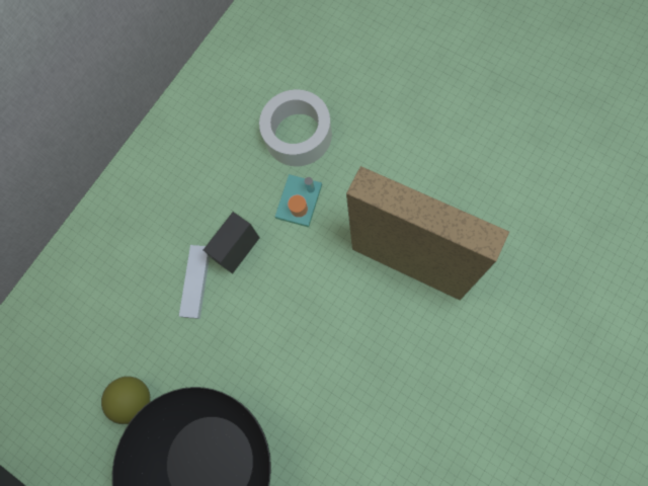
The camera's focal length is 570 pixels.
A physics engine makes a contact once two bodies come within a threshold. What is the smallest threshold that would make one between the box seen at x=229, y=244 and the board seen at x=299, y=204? 3.9 centimeters.
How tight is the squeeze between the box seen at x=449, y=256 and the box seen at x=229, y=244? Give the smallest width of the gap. 14.6 centimeters.
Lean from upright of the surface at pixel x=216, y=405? 30°.
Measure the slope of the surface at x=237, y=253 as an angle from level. 90°.
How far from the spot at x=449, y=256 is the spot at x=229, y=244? 31.9 centimeters.
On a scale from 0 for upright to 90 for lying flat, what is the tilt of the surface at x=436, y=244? 0°.
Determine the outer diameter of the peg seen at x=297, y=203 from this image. 2.8 centimeters.
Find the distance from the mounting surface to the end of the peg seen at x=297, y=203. 2.6 centimeters.
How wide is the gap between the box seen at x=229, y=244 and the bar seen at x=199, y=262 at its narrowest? 1.2 centimeters.
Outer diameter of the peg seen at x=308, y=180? 1.3 centimeters.
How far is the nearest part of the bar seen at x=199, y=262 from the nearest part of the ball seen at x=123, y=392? 10.5 centimeters.
